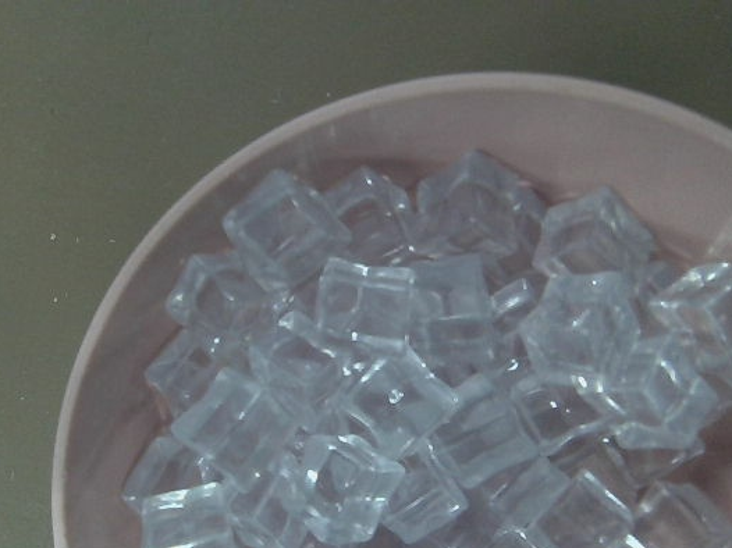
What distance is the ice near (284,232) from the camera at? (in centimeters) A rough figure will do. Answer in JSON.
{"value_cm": 16}
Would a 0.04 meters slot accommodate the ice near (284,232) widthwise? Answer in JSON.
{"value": true}
